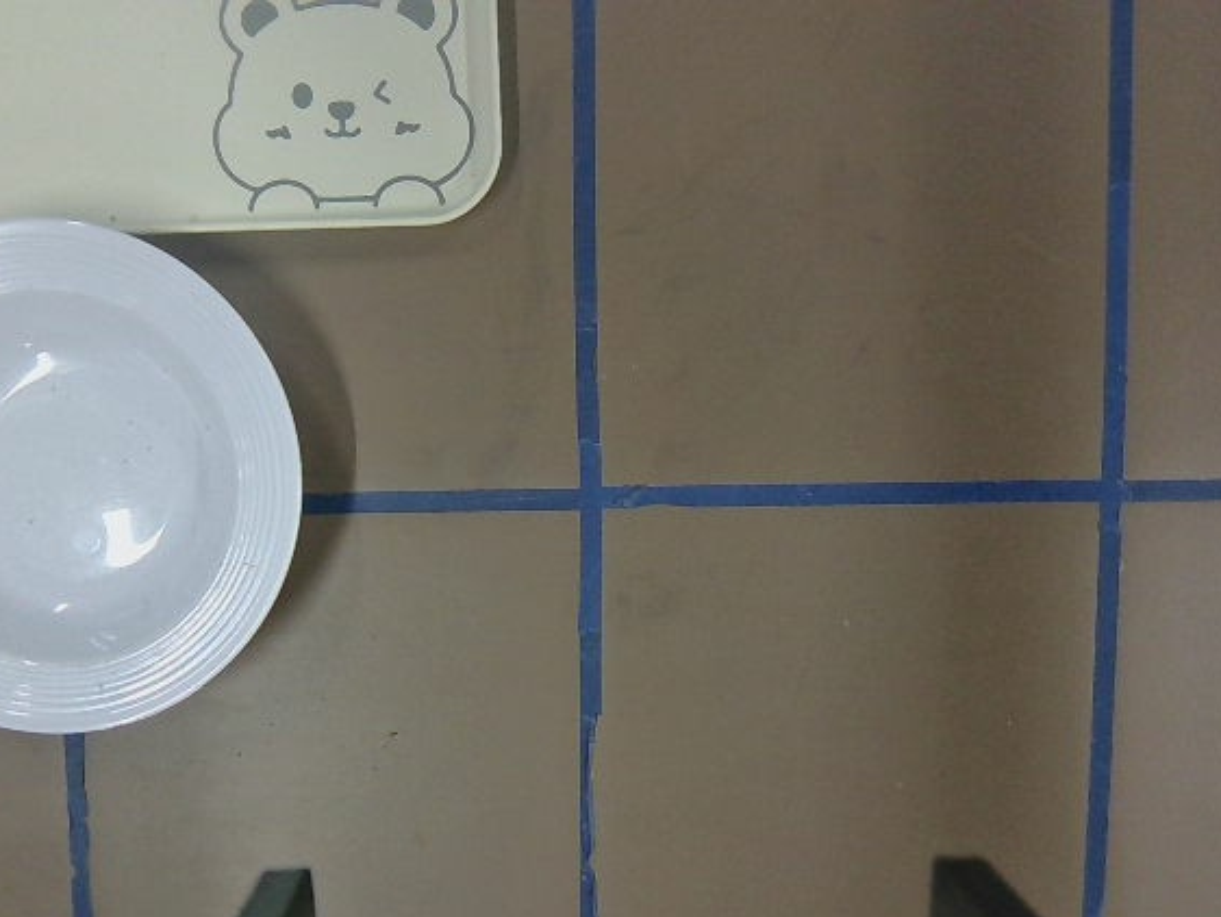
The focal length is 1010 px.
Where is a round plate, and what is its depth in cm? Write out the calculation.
Position in the image: (70, 450)
Edge pixels: (71, 222), (71, 731)
Apparent span = 731 - 222 = 509 px
True span ≈ 22.1 cm
Depth = focal length · true span / apparent span = 1010 · 22.1 / 509 = 43.9 cm
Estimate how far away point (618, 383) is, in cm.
46.1
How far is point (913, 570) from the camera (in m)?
0.47
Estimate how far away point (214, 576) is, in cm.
44.9
